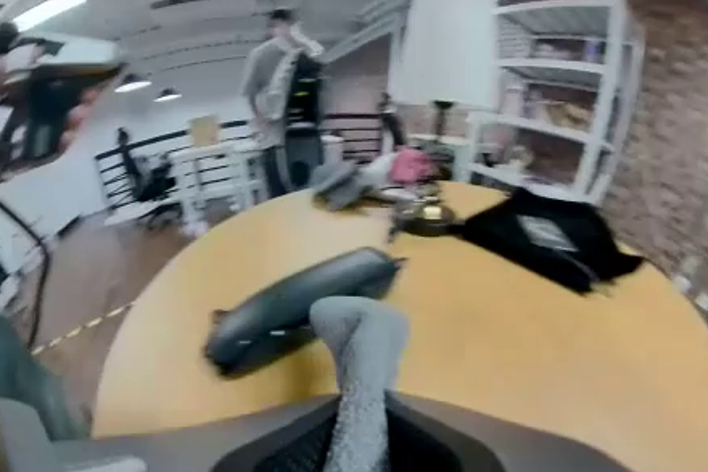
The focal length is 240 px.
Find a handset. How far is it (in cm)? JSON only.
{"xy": [298, 303], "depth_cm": 19.5}
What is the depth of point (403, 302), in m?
0.27
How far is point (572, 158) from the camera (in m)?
1.55
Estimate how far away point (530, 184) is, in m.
1.46
